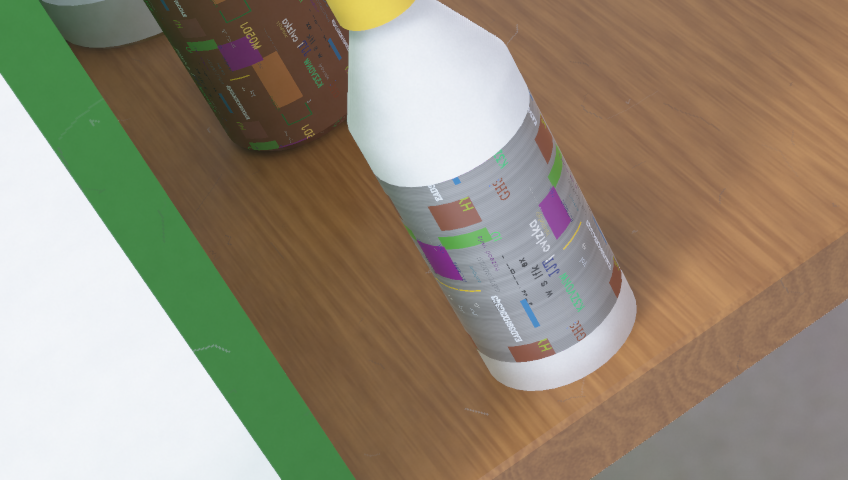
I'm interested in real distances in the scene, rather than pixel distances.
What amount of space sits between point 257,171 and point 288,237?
5.7 centimetres

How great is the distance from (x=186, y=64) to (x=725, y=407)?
76.4 cm

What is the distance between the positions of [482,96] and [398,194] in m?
0.047

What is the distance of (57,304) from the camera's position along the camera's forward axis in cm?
209.4

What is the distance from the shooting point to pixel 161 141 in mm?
1026

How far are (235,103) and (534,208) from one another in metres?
0.244

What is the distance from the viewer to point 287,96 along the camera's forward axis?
951 mm

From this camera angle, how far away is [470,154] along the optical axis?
2.385 feet

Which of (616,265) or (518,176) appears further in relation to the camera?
(616,265)

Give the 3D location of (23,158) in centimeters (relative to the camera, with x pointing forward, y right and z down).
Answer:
(232.0, -41.4, -8.4)

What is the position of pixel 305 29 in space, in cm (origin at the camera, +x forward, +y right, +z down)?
(94.1, -5.0, -8.8)

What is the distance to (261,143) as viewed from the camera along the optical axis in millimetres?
970

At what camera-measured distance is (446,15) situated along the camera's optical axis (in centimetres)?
72.5

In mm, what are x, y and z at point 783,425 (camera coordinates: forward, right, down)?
(1587, 254, 131)

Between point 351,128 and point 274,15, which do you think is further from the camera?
point 274,15

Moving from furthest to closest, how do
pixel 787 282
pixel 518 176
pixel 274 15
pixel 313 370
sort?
pixel 274 15 > pixel 313 370 > pixel 787 282 > pixel 518 176

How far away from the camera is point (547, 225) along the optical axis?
75.3 cm

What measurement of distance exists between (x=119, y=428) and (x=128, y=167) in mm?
1287

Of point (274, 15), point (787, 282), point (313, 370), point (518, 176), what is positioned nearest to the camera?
point (518, 176)

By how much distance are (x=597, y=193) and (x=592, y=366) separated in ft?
0.319

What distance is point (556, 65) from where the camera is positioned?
93.6 cm

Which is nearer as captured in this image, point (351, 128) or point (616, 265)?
point (351, 128)

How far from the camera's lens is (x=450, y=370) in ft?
2.695
